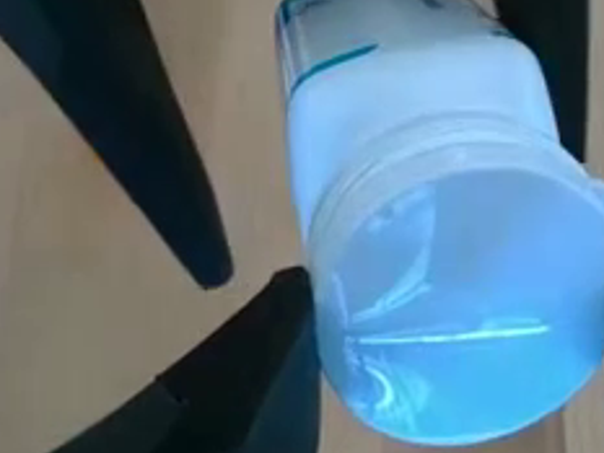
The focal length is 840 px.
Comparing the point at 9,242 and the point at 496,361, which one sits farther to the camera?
the point at 9,242

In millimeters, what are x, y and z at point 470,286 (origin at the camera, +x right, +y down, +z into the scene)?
(19, 7, 93)

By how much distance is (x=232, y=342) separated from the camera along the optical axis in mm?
84

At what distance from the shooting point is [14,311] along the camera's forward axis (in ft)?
1.394

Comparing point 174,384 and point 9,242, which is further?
point 9,242

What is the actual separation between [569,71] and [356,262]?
0.051m

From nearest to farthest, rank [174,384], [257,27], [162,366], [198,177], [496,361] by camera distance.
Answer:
[174,384]
[496,361]
[198,177]
[162,366]
[257,27]

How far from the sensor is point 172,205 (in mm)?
126

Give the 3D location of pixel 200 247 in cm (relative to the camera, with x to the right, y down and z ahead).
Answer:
(-1.5, 0.3, 12.9)

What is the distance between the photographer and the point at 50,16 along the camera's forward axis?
11.6cm

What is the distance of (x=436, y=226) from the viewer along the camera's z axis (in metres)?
0.091

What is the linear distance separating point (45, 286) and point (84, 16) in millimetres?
333

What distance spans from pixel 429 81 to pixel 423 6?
0.085 ft

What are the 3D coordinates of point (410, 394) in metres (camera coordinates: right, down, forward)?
(0.013, 0.020, 0.099)

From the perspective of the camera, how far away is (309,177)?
0.363ft

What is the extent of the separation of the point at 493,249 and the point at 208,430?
4.0 cm

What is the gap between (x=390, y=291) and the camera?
9.4cm

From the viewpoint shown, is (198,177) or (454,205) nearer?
(454,205)

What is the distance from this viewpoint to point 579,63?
0.119 m

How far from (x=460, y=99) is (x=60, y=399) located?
348 mm

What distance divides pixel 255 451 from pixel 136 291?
0.367m

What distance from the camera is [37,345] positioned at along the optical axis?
420mm

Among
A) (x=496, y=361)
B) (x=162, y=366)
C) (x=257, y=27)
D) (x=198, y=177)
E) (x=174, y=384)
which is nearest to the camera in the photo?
(x=174, y=384)
